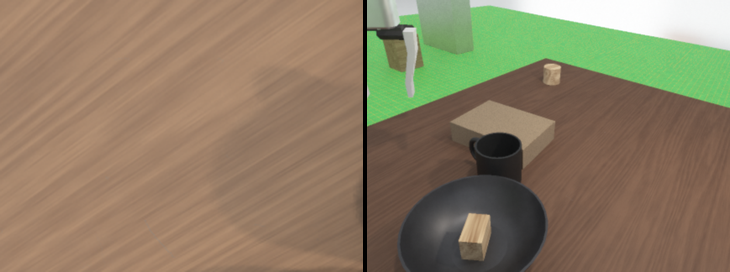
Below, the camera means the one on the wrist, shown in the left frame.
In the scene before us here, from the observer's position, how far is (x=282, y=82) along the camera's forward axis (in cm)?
24.4

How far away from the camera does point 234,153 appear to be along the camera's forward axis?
264mm

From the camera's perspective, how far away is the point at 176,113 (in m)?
0.250

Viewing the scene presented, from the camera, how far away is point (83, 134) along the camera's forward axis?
25.3 cm

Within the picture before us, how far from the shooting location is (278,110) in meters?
0.252

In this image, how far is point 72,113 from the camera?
246mm

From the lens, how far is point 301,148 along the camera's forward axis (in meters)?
0.265
